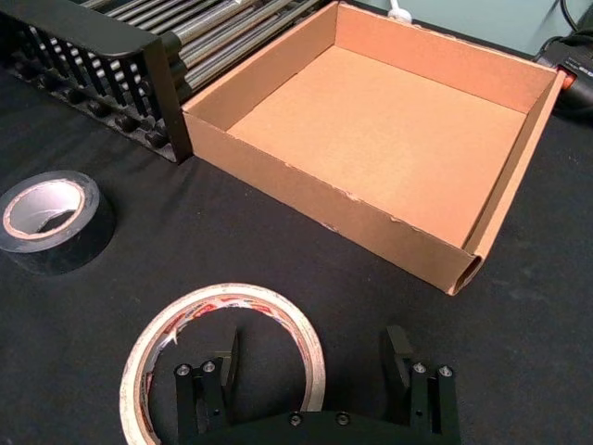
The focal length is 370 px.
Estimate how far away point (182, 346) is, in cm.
18.4
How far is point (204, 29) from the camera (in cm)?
22.7
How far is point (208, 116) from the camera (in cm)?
25.4
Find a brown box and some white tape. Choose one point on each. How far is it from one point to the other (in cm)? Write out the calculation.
Brown box: at (396, 132), depth ≈ 28.1 cm
White tape: at (205, 300), depth ≈ 19.3 cm
Gap in the image plane ≈ 16.8 cm
Depth gap = 28.1 - 19.3 = 8.8 cm
Total distance = √(gap in the image plane² + depth gap²) = √(16.8² + 8.8²) = 19.0 cm
